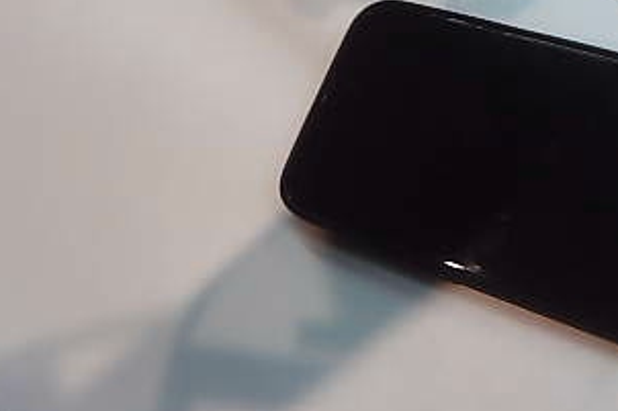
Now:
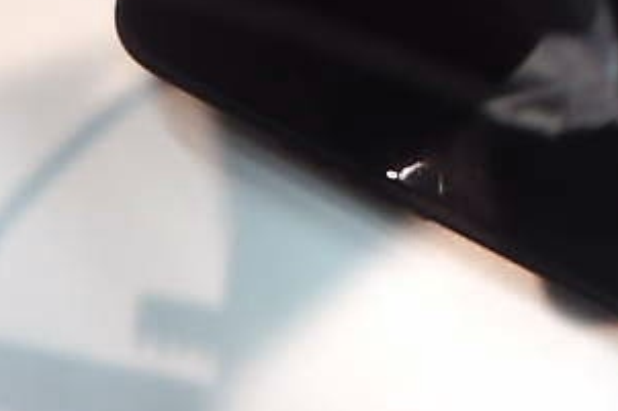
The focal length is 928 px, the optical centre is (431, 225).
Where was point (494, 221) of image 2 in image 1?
[497, 278]
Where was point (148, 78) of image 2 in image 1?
[289, 217]
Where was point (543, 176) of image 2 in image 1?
[523, 251]
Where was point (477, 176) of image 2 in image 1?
[487, 254]
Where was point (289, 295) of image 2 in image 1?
[380, 335]
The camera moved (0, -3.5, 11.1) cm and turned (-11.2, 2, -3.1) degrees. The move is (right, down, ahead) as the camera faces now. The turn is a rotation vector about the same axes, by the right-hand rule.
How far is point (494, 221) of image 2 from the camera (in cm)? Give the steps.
Match in image 1: (497, 278)
Lens distortion: small
Without the rotation = (497, 278) rotated by (11.2, -2, 3.1) degrees = (467, 99)
Parallax in y = 99 - 221 = -122 px
Pixels from centre = 99 - 225 = -126 px
Depth = (focal length * move down - pixels from centre * move ahead) / parallax = (928 * (-3.5) - (-126) * 11.1) / (-122) = (-3248 - (-1398.6)) / (-122) = -1849.4 / (-122) = 15.2 cm
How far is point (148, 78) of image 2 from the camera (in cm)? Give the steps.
Match in image 1: (289, 217)
Lens distortion: small
Without the rotation = (289, 217) rotated by (11.2, -2, 3.1) degrees = (258, 23)
Parallax in x = 258 - 148 = 110 px
Pixels from centre = 258 - 431 = -173 px
Depth = (focal length * move right - pixels from centre * move ahead) / parallax = (928 * 0 - (-173) * 11.1) / 110 = (0 - (-1920.3)) / 110 = 1920.3 / 110 = 17.5 cm
